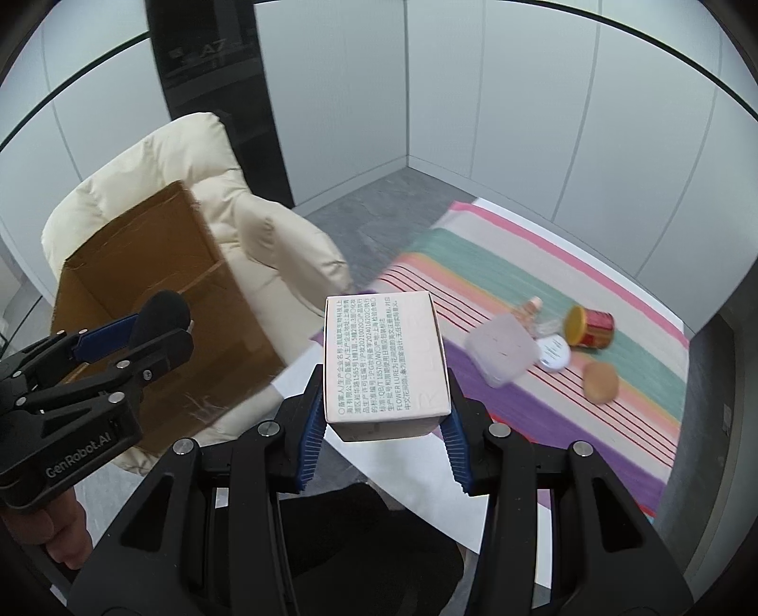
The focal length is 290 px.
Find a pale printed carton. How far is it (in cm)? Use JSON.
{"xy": [384, 360], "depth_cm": 9.8}
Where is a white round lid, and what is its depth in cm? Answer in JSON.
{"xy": [554, 353], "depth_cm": 33.1}
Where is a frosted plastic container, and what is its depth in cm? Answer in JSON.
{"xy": [502, 353], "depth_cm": 33.0}
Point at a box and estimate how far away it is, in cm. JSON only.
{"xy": [142, 266], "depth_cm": 40.9}
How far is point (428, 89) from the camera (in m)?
1.159
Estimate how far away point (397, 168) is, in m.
1.571
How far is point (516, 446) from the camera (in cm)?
6.5
